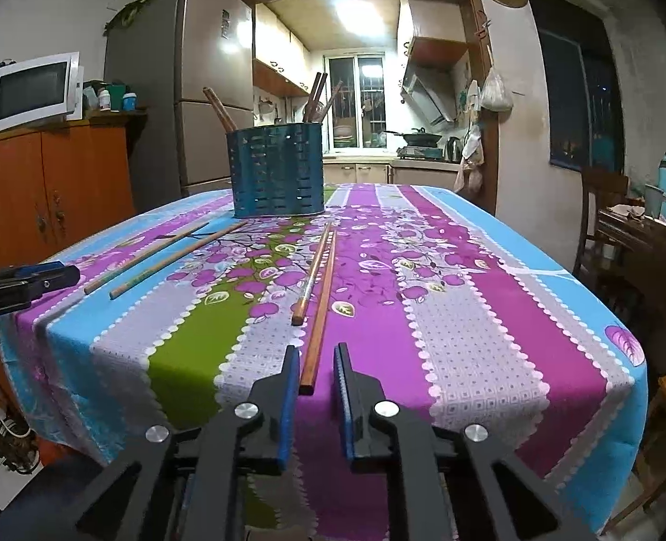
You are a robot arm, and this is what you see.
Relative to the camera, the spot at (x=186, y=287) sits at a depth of 212 millimeters.
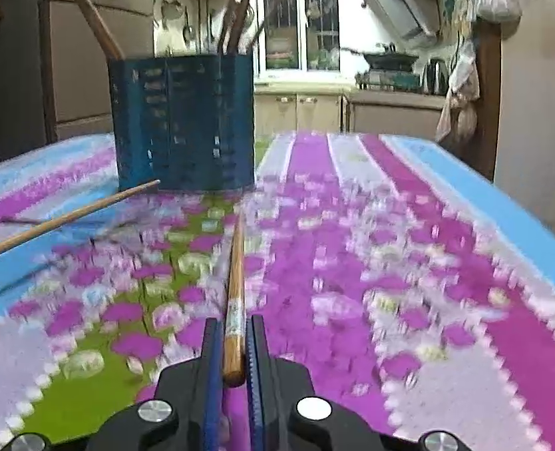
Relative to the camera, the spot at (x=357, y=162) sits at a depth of 541 millimeters.
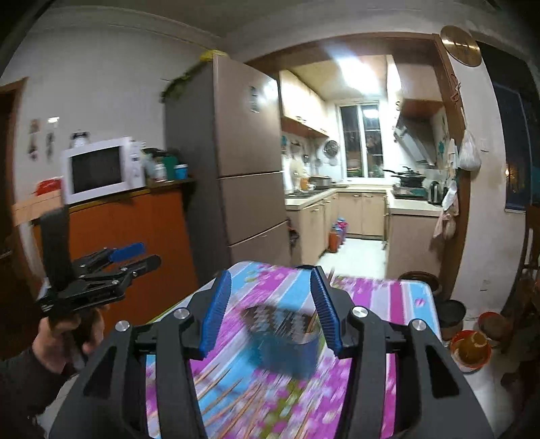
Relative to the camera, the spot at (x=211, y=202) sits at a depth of 1044 millimeters.
